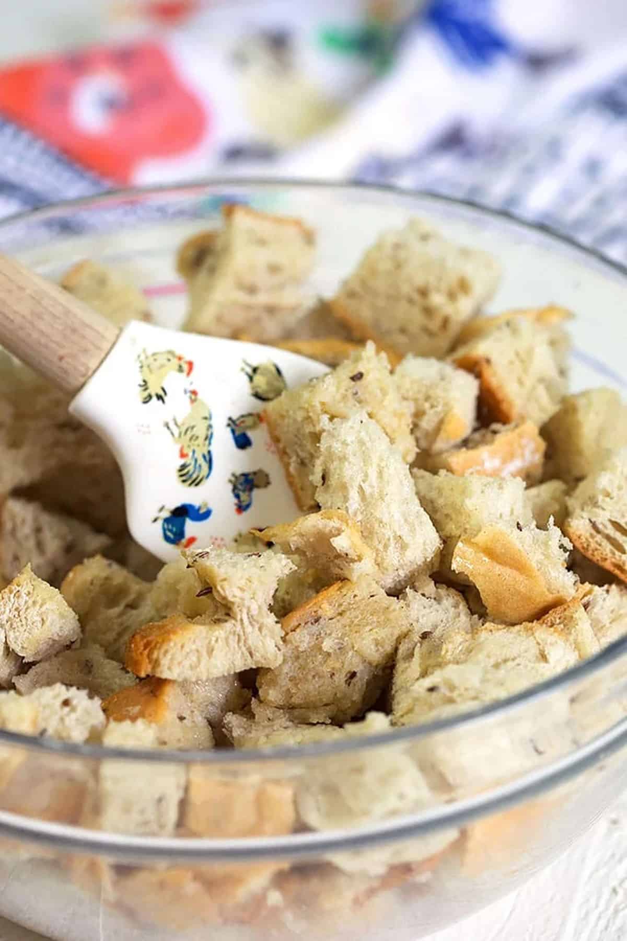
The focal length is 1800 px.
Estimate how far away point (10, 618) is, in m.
0.326
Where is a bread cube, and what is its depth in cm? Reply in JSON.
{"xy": [499, 663], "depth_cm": 31.3}
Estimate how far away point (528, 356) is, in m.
0.383
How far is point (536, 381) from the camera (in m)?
0.385
